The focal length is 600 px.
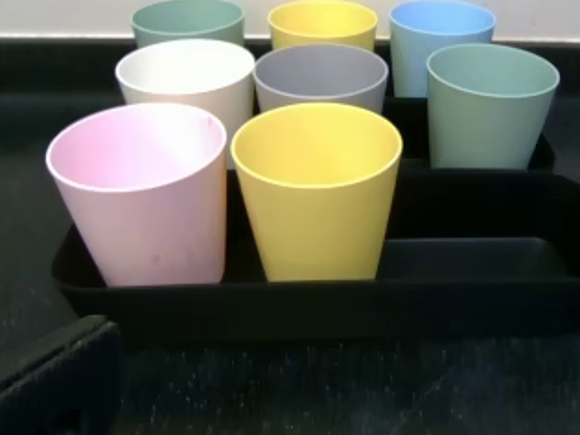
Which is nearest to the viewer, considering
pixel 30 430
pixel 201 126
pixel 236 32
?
pixel 30 430

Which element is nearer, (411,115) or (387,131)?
(387,131)

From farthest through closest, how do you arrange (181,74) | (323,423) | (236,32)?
(236,32), (181,74), (323,423)

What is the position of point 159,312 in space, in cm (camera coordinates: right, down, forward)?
(-5.8, 4.3, 28.6)

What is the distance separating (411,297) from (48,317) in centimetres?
18.4

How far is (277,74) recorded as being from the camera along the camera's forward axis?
14.71 inches

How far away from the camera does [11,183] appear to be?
16.92 inches

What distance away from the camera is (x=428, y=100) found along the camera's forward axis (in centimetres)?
36.2

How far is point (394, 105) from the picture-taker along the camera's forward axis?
39.5 centimetres

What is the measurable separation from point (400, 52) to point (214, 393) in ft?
0.903

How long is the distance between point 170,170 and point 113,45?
252 mm

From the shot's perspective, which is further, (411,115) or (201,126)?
(411,115)

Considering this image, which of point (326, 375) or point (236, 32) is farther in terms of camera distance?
point (236, 32)

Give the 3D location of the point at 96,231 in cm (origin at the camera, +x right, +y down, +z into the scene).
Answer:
(-8.2, 0.5, 27.2)

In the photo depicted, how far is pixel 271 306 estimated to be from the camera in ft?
0.925

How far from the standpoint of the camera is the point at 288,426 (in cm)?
26.4

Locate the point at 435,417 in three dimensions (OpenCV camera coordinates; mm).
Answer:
(65, 88, 261)

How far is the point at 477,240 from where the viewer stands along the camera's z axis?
13.81 inches

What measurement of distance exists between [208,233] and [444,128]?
0.156m

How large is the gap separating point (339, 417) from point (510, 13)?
1.296 feet

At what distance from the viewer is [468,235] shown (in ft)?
1.150

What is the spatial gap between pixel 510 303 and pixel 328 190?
10.7 cm

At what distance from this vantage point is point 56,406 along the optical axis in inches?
3.45
